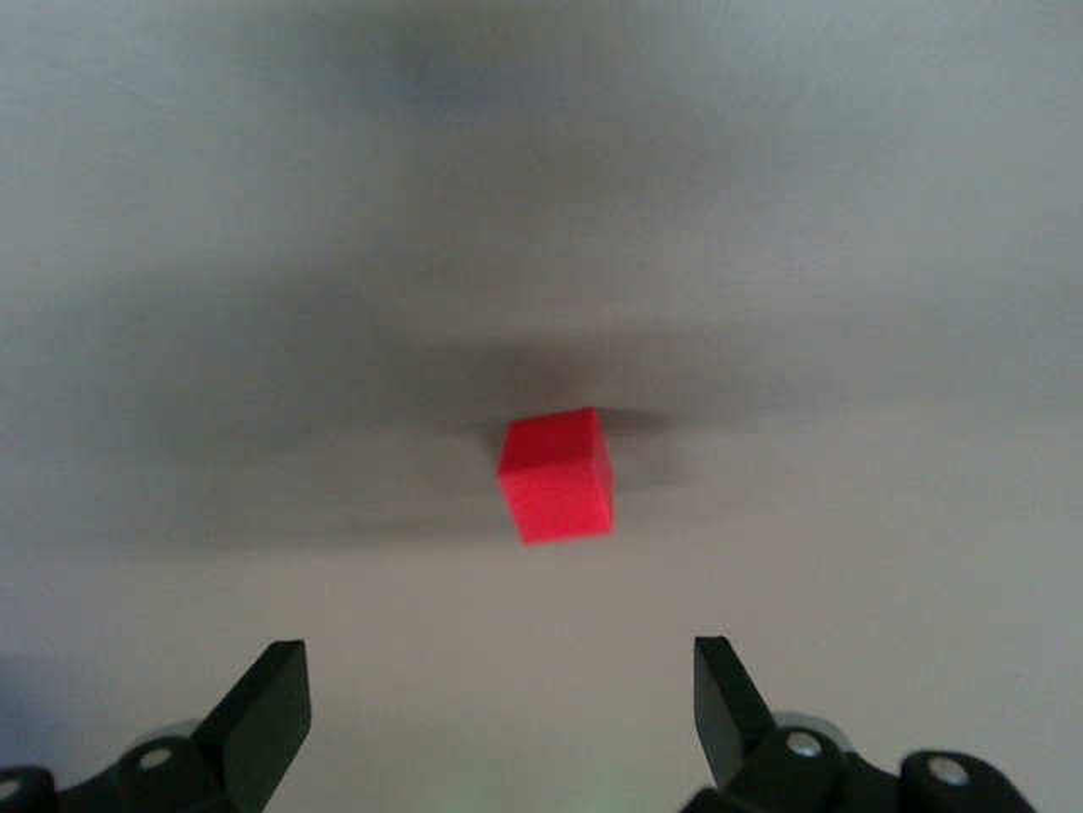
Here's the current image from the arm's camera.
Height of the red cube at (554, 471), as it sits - 0.036 m
